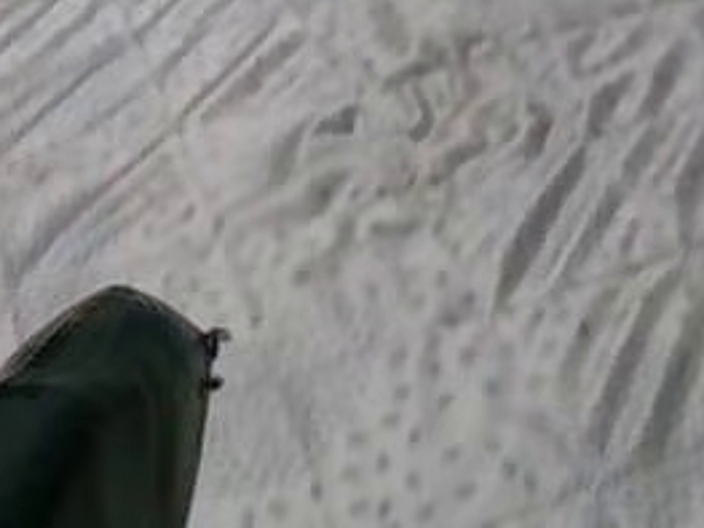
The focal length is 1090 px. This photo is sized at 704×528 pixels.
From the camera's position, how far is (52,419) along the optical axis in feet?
0.240

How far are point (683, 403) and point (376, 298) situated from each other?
0.141m

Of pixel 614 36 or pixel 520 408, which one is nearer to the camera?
pixel 520 408

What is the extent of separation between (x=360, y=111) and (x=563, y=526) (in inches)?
10.63

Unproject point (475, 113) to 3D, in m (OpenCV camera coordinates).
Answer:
(0.064, -0.077, 0.570)

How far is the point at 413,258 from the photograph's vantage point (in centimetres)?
49.9

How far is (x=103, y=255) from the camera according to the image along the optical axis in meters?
0.526

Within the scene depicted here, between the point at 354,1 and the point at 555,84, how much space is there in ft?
0.479

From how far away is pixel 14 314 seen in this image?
50.6cm

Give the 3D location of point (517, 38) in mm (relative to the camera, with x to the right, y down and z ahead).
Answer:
(93, -125, 616)

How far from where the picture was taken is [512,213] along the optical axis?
0.512 metres

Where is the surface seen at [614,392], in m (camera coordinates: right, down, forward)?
(0.105, 0.052, 0.430)

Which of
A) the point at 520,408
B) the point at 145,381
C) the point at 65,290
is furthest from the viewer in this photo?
the point at 65,290

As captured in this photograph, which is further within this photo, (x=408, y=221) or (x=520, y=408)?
(x=408, y=221)

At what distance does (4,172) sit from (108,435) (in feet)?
1.749

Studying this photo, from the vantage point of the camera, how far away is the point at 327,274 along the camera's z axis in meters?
0.498

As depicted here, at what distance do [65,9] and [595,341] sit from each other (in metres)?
0.406

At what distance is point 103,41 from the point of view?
660mm

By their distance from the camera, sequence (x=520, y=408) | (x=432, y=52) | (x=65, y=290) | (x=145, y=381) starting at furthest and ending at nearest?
1. (x=432, y=52)
2. (x=65, y=290)
3. (x=520, y=408)
4. (x=145, y=381)

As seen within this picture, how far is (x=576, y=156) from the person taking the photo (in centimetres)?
53.7

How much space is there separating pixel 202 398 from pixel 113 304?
13 mm

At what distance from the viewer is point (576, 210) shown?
508 millimetres
